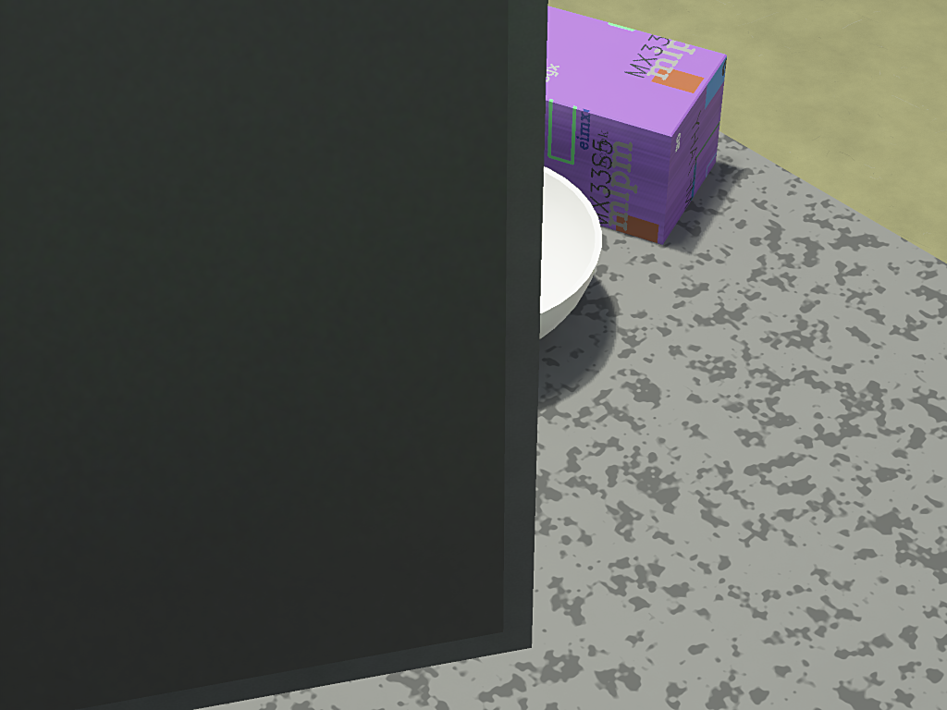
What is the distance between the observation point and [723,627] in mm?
766

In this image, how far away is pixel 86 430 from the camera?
0.470 meters

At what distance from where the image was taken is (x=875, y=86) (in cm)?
215.0

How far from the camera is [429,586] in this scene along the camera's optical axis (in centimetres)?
54.2

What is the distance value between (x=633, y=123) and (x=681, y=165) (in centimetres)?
4.0

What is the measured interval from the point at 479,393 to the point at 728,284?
0.440 meters

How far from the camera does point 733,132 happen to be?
2091mm

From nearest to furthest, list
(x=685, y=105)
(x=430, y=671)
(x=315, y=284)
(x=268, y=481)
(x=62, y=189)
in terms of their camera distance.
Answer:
(x=62, y=189), (x=315, y=284), (x=268, y=481), (x=430, y=671), (x=685, y=105)

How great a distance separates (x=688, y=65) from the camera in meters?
0.924

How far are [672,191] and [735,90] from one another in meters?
1.264

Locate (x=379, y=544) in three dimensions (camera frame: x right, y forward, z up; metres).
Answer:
(-0.026, 0.524, -0.052)

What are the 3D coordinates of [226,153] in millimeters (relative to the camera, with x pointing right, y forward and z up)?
(-55, 421, 44)

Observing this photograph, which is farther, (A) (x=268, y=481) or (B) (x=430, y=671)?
(B) (x=430, y=671)

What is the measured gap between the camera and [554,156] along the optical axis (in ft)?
3.041

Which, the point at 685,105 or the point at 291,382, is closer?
the point at 291,382

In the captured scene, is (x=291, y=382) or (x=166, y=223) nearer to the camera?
(x=166, y=223)

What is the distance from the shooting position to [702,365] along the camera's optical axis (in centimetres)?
87.3

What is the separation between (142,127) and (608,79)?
530mm

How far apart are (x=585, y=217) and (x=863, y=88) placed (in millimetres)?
1348

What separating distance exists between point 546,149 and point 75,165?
0.529m

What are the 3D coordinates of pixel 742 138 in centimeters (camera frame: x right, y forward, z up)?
(29.4, 208.4, 23.7)

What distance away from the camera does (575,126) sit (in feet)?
2.979

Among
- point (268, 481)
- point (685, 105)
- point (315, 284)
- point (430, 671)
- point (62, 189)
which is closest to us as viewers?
point (62, 189)
